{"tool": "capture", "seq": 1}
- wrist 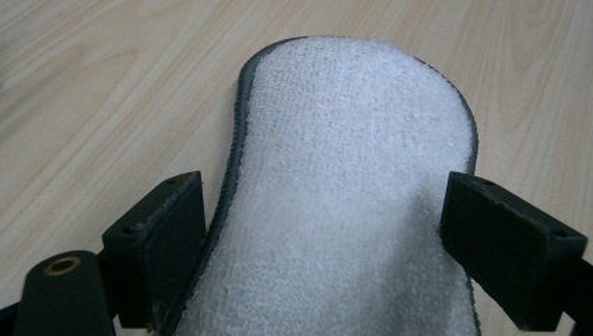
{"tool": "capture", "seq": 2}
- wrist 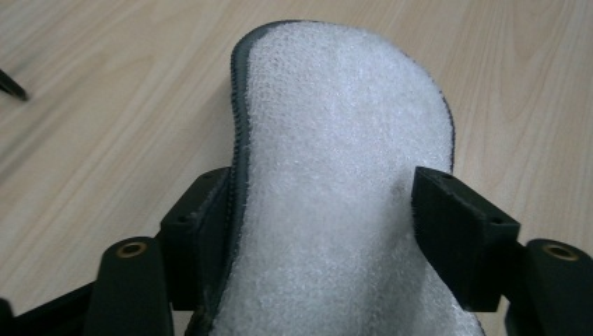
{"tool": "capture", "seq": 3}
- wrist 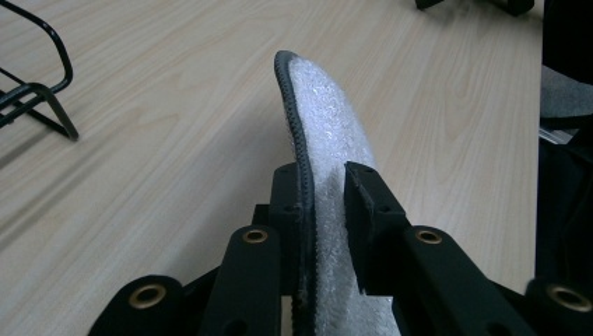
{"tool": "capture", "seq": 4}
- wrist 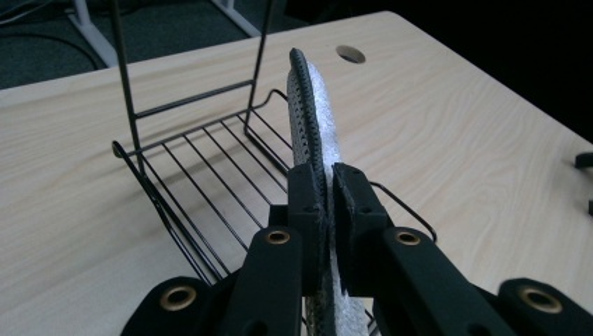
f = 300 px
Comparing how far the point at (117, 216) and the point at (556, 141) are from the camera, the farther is the point at (556, 141).
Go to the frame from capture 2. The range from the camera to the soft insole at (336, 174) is 98 mm.
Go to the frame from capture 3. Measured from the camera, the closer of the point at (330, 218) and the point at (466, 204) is the point at (330, 218).
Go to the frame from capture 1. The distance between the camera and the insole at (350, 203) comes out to 92 mm.
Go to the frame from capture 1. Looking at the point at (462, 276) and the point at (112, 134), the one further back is the point at (112, 134).
